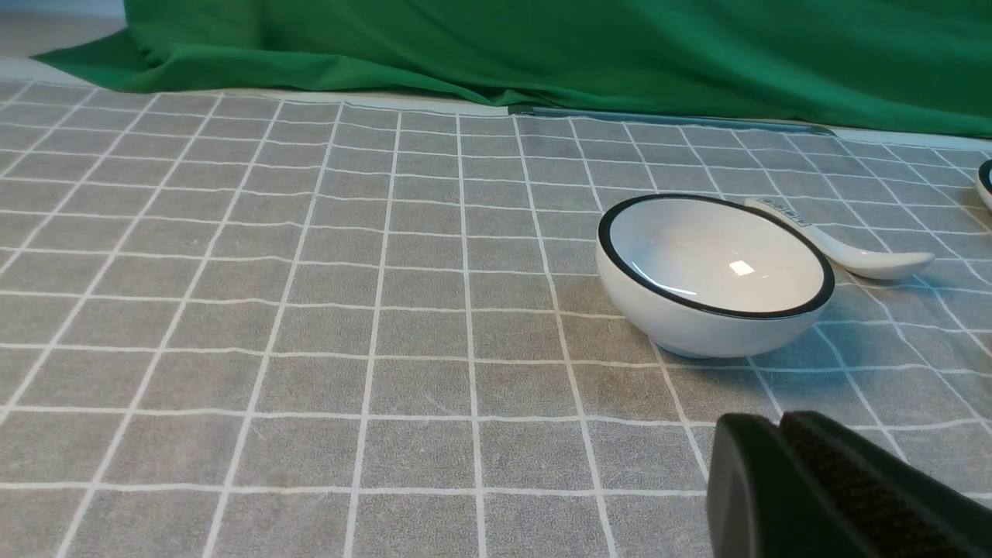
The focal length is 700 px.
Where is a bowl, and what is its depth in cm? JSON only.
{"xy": [718, 280], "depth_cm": 37.3}
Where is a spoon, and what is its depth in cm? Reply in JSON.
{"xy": [883, 266], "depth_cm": 41.9}
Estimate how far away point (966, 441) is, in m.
0.324
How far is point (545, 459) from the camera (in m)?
0.290
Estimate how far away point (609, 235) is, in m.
0.343
